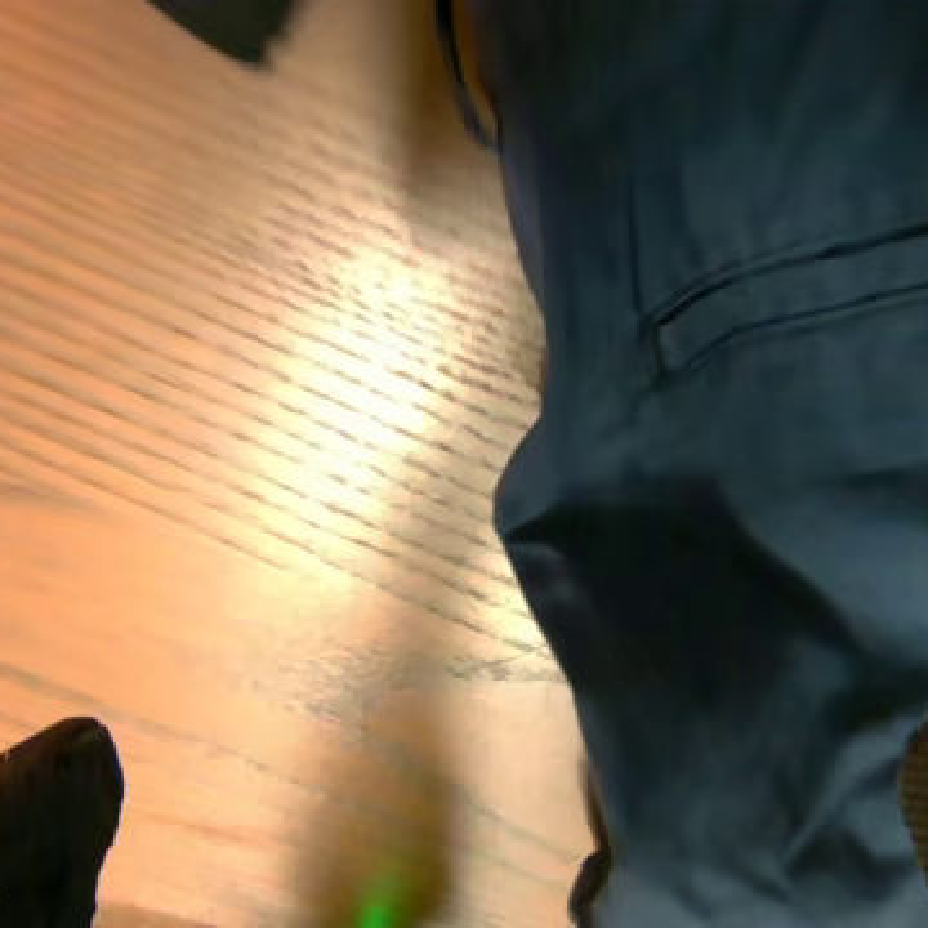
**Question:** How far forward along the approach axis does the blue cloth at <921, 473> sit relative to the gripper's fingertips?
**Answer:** 8.7 centimetres

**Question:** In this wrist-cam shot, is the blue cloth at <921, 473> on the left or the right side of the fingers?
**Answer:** right

